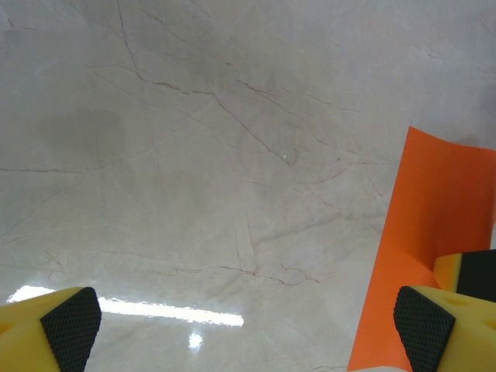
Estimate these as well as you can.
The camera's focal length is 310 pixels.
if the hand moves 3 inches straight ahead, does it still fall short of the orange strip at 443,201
yes
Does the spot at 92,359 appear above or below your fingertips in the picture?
below
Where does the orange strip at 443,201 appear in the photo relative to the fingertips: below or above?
above
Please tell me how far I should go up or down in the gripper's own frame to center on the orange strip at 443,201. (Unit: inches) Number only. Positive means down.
+1.9
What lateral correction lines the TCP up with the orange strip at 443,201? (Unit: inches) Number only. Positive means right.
+6.6
